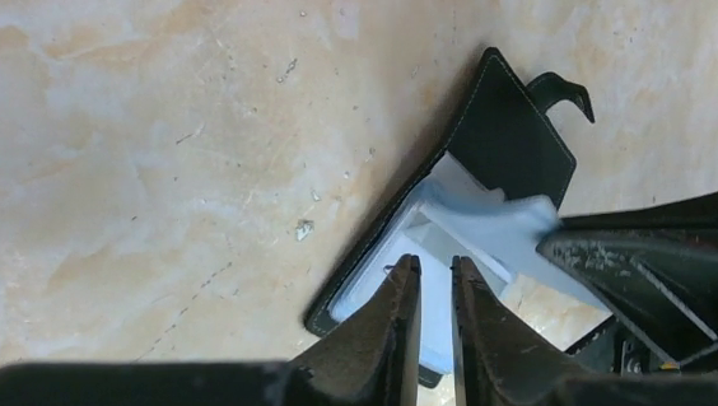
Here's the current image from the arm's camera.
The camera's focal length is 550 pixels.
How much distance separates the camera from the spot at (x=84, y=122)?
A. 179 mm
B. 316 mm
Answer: A
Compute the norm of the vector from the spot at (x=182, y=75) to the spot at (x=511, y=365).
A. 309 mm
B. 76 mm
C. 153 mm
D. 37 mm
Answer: C
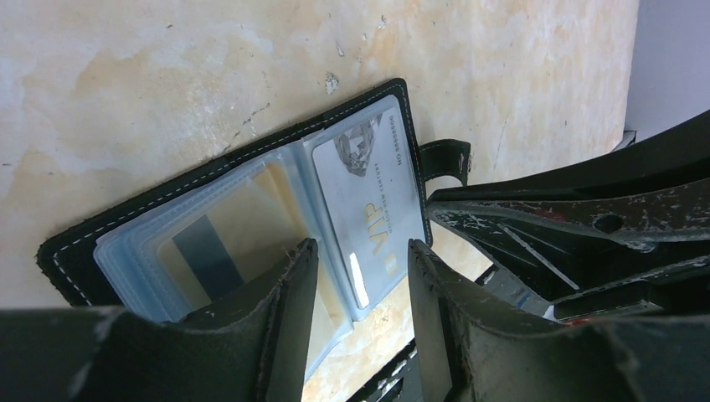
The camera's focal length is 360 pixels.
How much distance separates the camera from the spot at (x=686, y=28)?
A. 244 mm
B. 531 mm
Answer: B
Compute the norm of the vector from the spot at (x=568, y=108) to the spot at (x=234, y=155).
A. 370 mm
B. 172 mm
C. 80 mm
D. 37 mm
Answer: A
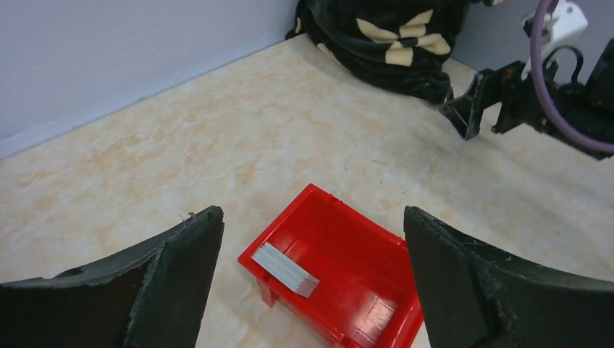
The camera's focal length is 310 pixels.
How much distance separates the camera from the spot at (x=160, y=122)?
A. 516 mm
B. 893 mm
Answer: A
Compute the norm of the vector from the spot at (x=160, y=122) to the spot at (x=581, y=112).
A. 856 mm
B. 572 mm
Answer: B
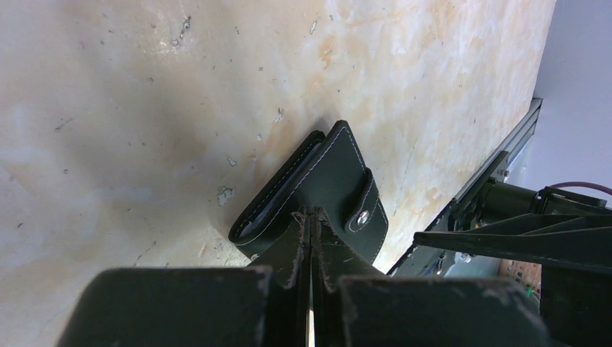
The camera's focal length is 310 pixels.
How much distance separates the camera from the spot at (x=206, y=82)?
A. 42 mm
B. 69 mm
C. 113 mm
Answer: C
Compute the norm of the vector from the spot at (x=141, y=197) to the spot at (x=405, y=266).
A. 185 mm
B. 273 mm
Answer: B
